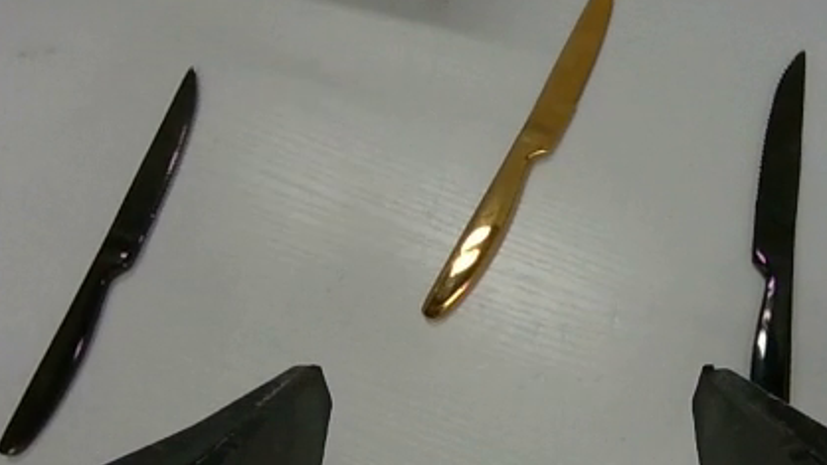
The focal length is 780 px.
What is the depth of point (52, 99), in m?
0.43
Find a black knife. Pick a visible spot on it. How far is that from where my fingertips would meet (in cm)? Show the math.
Where the fingertips would meet: pixel (505, 385), depth ≈ 14.9 cm
Black knife: pixel (159, 169), depth ≈ 40.5 cm
Forward = object depth − fingertip depth = 40.5 − 14.9 = 25.6 cm
Right of the fingertips ≈ -18.1 cm
Down from the fingertips ≈ -7.6 cm
Straight-line distance = √(forward² + right² + down²) = √(25.6² + (-18.1)² + (-7.6)²) = 32.3 cm
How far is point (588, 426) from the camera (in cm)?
34.6
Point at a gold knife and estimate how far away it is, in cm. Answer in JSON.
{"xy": [541, 135], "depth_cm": 39.1}
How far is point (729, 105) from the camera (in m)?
0.39
